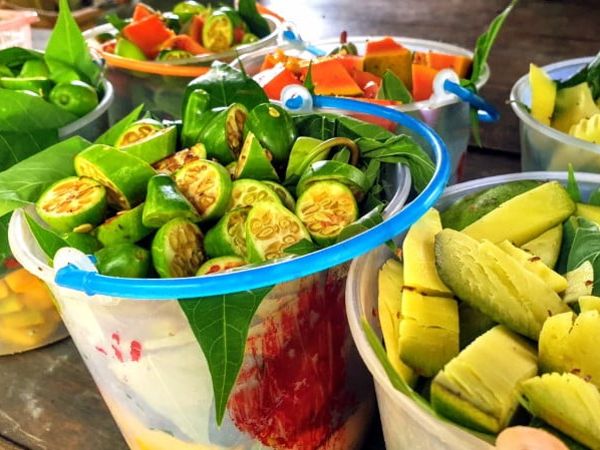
Estimate the real-world distance between the green fruit slice with seeds at (115, 173) and the spot at (89, 166). I need it in m.
0.017 m
how far apart the blue handle grip at (290, 265) and the spot at (599, 129)
(A) 0.100 m
(B) 0.158 m
(C) 0.250 m
(C)
Which is nearer to the camera, would you say: the spot at (89, 166) or the blue handle grip at (290, 265)?
(A) the spot at (89, 166)
(B) the blue handle grip at (290, 265)
(B)
Am I right that the spot at (599, 129) is closer to the camera than the green fruit slice with seeds at (115, 173), or not?
(A) No
(B) Yes
(A)
